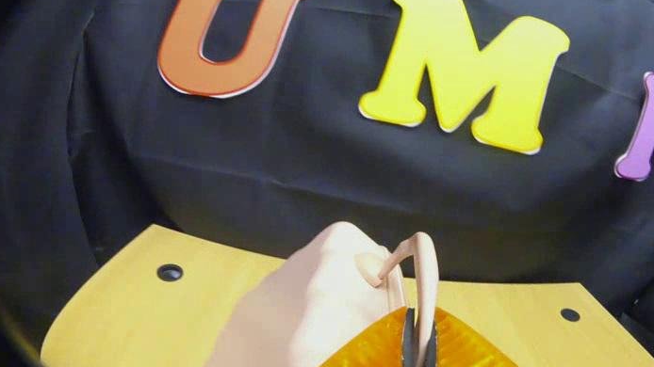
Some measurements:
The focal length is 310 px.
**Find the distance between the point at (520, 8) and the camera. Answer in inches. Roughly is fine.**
14 inches

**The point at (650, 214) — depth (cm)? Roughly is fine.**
40 centimeters

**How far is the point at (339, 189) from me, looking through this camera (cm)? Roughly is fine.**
51 centimeters

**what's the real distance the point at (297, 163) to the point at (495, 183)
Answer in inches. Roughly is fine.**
13 inches

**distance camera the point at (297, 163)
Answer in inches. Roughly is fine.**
20 inches

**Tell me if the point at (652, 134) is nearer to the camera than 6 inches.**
No

